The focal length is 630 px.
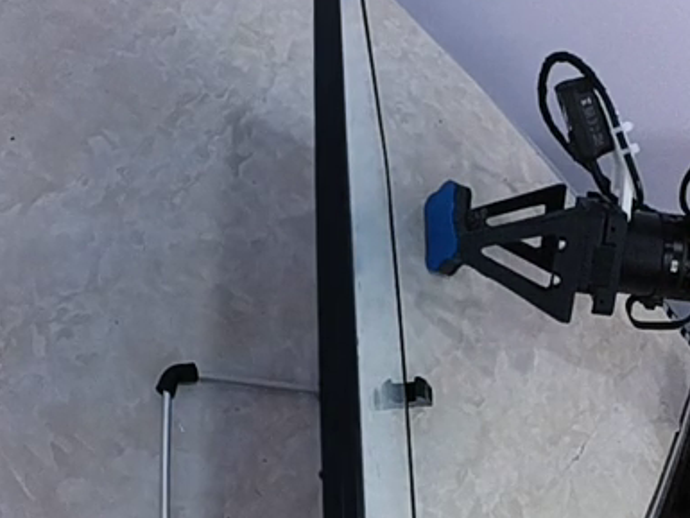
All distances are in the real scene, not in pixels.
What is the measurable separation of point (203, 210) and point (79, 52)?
0.505 ft

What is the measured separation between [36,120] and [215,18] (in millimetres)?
191

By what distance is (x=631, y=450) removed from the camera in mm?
506

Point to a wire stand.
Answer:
(163, 502)

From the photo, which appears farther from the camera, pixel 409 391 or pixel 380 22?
pixel 380 22

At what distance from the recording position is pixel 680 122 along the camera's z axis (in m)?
0.594

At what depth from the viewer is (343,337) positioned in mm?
93

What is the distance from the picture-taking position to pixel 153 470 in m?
0.315

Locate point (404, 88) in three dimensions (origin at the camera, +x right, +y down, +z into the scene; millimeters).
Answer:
(55, -159, 577)

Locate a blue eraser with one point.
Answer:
[441, 230]

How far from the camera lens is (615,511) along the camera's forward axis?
0.463 meters

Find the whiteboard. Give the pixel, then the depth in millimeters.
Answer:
(336, 189), 105 millimeters

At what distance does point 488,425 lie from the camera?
1.445ft

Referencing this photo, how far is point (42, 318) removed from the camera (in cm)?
32.2

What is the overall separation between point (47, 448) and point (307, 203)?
247 millimetres

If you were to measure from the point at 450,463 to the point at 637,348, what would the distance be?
27.9 cm

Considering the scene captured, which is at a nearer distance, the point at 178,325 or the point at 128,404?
the point at 128,404

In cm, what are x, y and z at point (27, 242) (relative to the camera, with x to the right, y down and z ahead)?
(-18.4, -0.9, 33.6)

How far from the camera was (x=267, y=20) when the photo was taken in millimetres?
530

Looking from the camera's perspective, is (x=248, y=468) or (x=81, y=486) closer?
(x=81, y=486)
